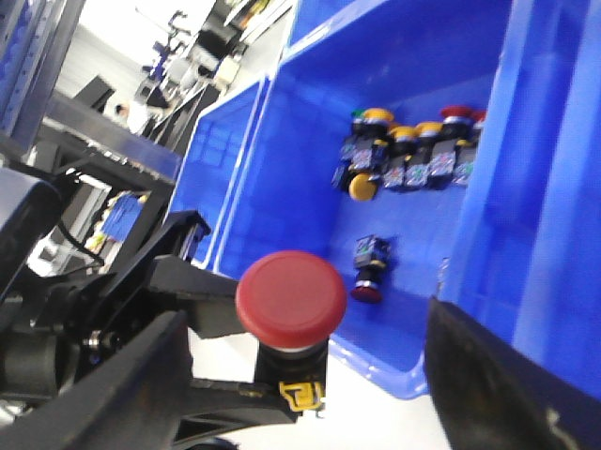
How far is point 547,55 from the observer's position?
0.272 m

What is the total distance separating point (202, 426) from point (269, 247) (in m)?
0.452

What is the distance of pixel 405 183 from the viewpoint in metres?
0.550

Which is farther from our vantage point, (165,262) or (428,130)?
(428,130)

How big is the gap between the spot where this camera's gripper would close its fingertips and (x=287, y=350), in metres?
0.040

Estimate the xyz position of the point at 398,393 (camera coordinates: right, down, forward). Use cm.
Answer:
(5.9, 10.5, 27.2)

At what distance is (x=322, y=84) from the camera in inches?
25.78

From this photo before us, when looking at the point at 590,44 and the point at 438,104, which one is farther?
the point at 438,104

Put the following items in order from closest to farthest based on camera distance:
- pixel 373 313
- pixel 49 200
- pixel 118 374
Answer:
pixel 118 374 → pixel 49 200 → pixel 373 313

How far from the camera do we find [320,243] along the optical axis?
682 mm

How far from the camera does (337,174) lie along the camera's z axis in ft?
2.198

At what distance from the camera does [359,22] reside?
0.484 metres

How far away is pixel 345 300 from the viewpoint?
15.7cm

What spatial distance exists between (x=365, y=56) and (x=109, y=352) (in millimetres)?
454

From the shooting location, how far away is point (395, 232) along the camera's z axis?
568 millimetres

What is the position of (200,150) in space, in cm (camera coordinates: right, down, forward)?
(-22.3, -14.7, 106.5)

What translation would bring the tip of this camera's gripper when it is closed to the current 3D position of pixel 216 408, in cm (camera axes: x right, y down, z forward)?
(-3.4, 4.1, 5.9)

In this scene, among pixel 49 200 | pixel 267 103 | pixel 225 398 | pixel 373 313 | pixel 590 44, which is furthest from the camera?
pixel 267 103

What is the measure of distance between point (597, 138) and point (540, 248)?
57mm

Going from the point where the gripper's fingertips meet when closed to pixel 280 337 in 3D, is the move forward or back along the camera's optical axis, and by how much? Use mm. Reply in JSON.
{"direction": "forward", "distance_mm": 30}

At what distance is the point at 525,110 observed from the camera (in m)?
0.265

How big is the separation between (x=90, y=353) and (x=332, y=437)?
1.193ft

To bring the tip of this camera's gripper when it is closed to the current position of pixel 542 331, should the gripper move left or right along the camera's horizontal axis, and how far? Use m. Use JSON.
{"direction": "right", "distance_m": 0.104}

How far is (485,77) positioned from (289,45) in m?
0.274

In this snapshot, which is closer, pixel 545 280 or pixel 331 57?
pixel 545 280

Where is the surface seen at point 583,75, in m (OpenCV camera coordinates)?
(0.139, -0.067, 0.226)

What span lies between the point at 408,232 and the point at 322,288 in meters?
0.411
